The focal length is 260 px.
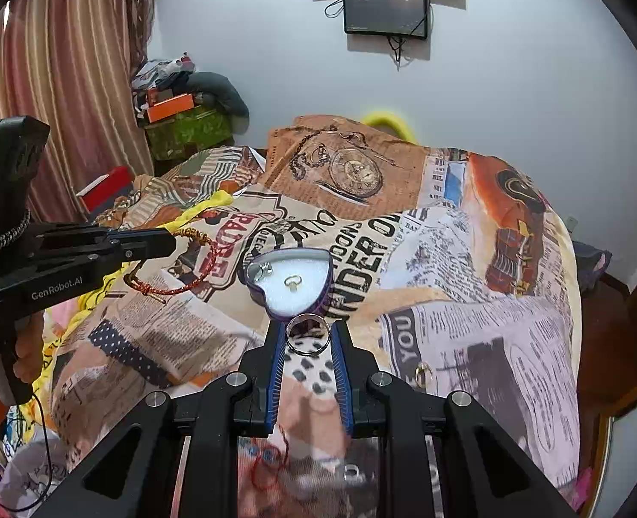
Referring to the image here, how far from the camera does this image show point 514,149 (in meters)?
0.969

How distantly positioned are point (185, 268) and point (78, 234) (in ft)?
0.645

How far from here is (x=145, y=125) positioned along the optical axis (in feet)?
4.168

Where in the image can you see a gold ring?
[422,373]

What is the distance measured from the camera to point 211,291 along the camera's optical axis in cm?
31.8

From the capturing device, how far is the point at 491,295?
0.285m

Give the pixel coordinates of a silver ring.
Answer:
(307,335)

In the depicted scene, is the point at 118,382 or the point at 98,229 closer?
the point at 98,229

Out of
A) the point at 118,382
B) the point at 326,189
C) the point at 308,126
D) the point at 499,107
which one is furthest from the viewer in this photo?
the point at 499,107

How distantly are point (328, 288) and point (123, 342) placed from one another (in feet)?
0.836

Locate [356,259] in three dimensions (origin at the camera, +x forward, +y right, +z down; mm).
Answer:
(337, 48, 1)

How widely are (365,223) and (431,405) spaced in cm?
32.7

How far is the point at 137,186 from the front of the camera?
0.859 m

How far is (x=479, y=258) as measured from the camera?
0.353 metres

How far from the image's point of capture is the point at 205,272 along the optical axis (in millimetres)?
332

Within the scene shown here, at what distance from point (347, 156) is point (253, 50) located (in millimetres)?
1261

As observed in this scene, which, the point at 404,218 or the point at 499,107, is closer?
the point at 404,218

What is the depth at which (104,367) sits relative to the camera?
21.1 centimetres

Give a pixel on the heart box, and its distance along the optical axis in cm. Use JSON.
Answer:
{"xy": [288, 287], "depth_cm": 27.7}

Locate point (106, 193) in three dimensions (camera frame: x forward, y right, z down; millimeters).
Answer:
(884, -953, -305)
